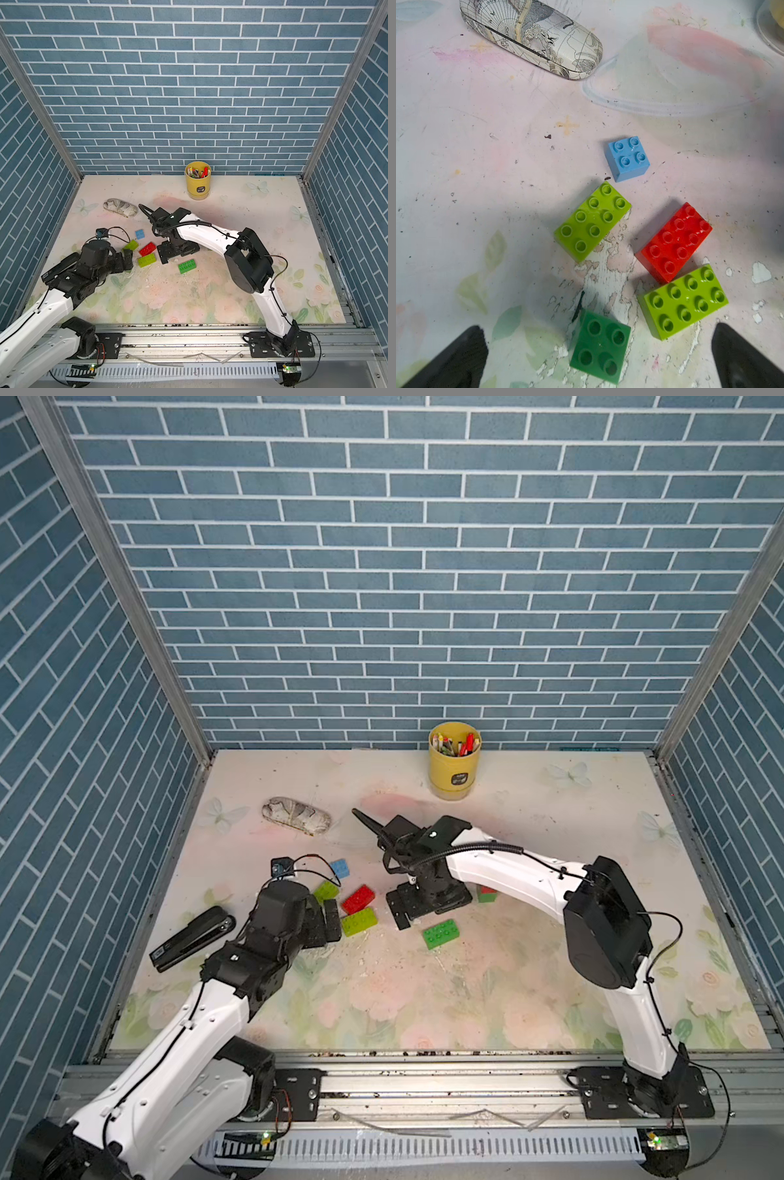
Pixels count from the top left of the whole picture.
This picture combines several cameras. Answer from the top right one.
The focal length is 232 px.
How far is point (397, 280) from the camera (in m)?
0.18
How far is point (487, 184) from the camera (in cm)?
21.2
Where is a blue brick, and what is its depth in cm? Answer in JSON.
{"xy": [627, 158], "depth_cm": 21.5}
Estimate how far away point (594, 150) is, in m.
0.24
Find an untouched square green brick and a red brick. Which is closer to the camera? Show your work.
Untouched square green brick: at (602, 347), depth ≈ 14.5 cm
Red brick: at (675, 241), depth ≈ 19.7 cm
Depths: 14.5 < 19.7
Closer: untouched square green brick
